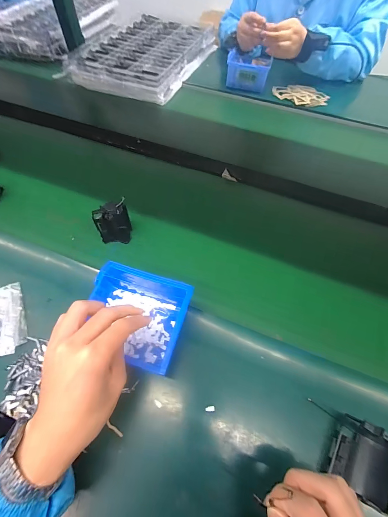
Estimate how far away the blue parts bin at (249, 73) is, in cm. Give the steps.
Edges: (226, 61), (269, 71)
Actual size ≈ 12.8 cm
Size in pixels = sqrt((269 - 226)^2 + (71 - 61)^2) = 44 px
Focal length ≈ 250 px
Depth = focal length * actual size / size in pixels = 250 * 12.8 / 44 = 72.7 cm
